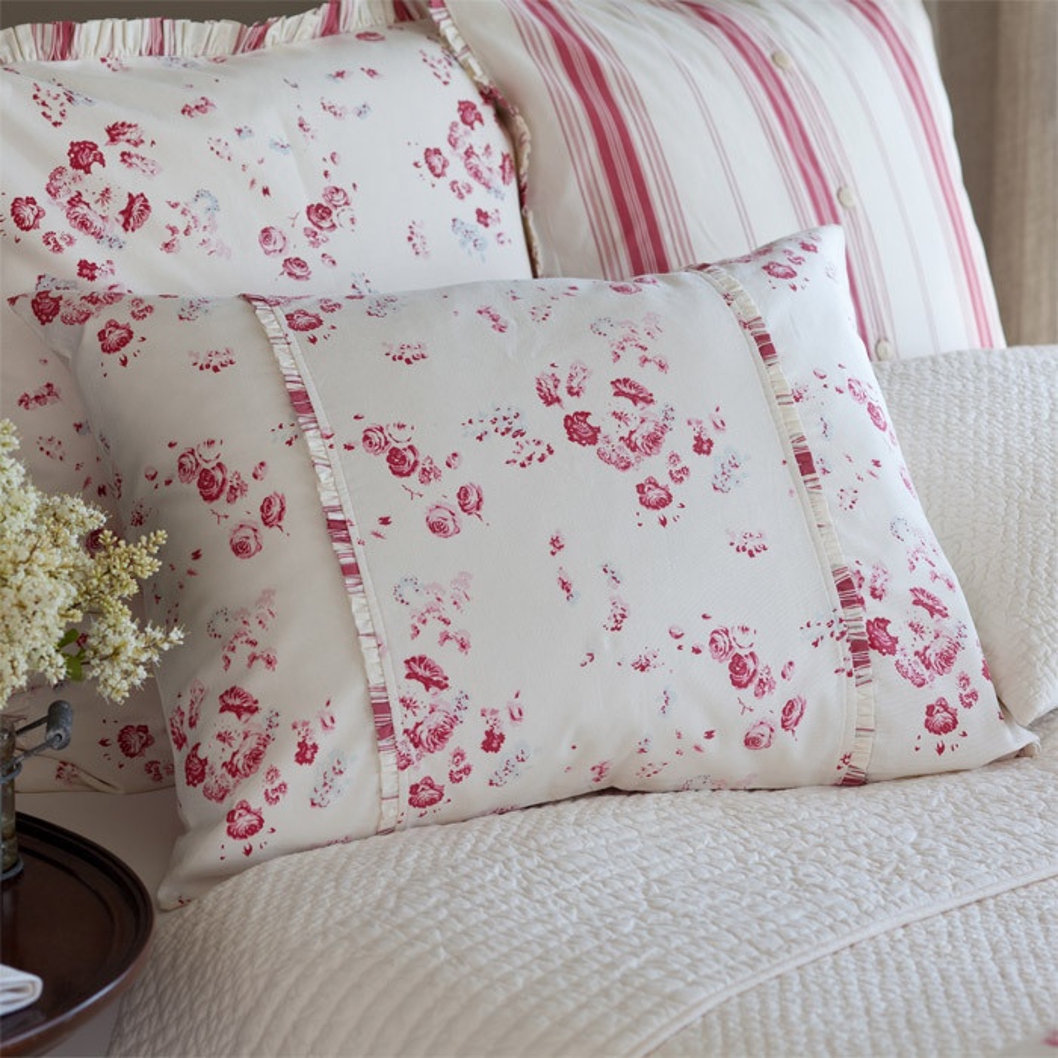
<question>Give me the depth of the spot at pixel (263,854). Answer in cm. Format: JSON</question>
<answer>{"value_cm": 146.2}</answer>
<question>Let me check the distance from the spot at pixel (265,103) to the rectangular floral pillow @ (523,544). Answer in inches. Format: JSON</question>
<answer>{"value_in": 19.3}</answer>
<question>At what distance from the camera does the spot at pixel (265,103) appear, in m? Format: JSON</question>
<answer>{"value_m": 1.757}</answer>
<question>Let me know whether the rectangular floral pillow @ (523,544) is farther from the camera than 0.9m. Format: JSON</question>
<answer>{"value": true}</answer>
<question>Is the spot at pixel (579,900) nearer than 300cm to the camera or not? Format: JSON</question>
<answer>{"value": true}</answer>
